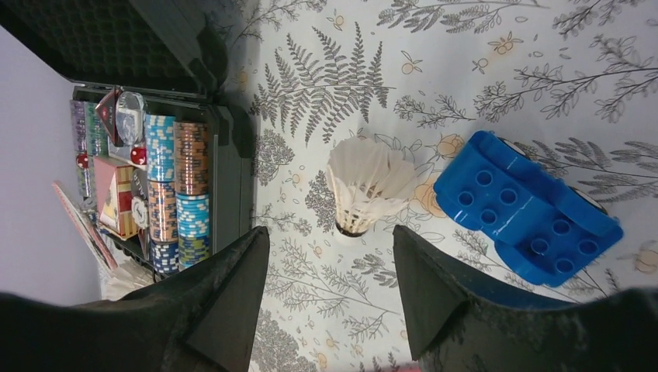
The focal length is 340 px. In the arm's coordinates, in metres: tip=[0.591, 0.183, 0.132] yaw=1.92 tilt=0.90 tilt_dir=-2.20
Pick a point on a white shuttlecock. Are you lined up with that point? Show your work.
White shuttlecock: pixel (371, 177)
Where the gripper would land if lowered vertically: (429, 190)
Error right in the image ≈ -0.021 m
Error up in the image ≈ 0.014 m
Image right, in the arm's axes = (cos(yaw), sin(yaw)) = (cos(1.92), sin(1.92)) = (-0.342, 0.940)
Image up, in the arm's axes = (-sin(yaw), cos(yaw)) = (-0.940, -0.342)
Move = error right * image right + error up * image up = -0.021 * (-0.342, 0.940) + 0.014 * (-0.940, -0.342) = (-0.006, -0.025) m
Goal = tip + move = (0.591, 0.183) + (-0.006, -0.025) = (0.585, 0.158) m
Length of the move = sqrt((-0.006)^2 + (-0.025)^2) = 0.026 m
Lined up (within 0.02 m)? 0.026 >= 0.02, so no
